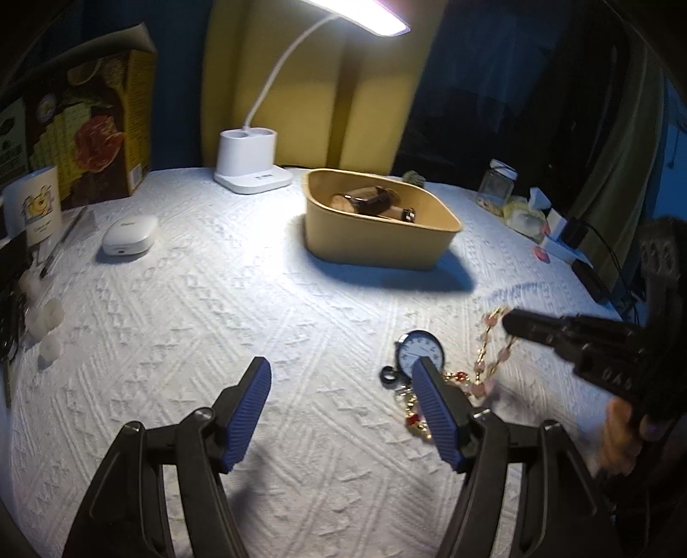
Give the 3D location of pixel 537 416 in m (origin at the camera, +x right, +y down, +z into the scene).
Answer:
(0.171, 0.107, 0.162)

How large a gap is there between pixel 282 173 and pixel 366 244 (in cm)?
22.5

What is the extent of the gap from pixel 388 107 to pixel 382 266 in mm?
321

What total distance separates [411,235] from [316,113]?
311 mm

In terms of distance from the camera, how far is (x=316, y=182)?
0.286 meters

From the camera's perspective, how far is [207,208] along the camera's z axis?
27.7cm

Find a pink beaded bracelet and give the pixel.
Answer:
(489, 343)

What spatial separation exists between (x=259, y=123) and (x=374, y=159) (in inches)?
8.99

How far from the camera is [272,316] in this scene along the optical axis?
18.8 centimetres

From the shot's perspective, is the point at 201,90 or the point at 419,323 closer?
the point at 419,323

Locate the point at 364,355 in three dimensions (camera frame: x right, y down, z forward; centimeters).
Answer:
(1.8, 4.4, 18.2)

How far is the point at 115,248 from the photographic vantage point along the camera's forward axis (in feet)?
0.580

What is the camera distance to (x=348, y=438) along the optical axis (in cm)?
13.5

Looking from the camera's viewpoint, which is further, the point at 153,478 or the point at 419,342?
the point at 419,342

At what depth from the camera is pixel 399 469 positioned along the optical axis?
125 mm

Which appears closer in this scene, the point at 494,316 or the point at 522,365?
the point at 494,316

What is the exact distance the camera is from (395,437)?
141mm

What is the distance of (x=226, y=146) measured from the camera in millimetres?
299
